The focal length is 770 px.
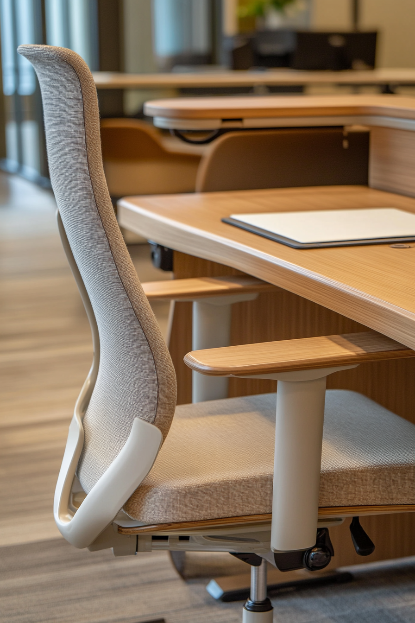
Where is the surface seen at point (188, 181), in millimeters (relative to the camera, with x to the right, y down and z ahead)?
(-105, -705, 4184)

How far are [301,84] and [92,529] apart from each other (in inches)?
141

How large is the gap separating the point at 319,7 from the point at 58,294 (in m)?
5.27

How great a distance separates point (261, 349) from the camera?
0.92 metres

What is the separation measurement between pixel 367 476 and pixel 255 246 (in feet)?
1.31

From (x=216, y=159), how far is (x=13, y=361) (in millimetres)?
1456

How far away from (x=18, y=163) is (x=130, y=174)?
15.2 ft

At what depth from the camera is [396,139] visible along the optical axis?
1748 mm

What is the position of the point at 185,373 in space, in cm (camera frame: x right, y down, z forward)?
(-5, 13, 164)

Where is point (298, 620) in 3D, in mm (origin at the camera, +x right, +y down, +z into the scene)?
(172, 587, 1459)

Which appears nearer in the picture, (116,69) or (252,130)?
(252,130)

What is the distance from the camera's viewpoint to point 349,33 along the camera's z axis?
495cm

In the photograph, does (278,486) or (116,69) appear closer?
(278,486)

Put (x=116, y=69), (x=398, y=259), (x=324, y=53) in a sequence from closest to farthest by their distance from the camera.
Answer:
(x=398, y=259) < (x=324, y=53) < (x=116, y=69)

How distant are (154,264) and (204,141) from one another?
0.52 meters

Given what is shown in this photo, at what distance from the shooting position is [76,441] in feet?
3.47

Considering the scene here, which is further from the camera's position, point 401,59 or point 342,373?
point 401,59

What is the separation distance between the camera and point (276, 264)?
1.11 metres

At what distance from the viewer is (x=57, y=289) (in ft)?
13.3

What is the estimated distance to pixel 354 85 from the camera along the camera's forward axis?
13.5ft

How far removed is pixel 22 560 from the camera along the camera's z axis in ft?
5.49

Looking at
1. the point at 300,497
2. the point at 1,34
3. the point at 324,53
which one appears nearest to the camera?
the point at 300,497

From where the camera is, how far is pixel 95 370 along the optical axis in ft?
3.72
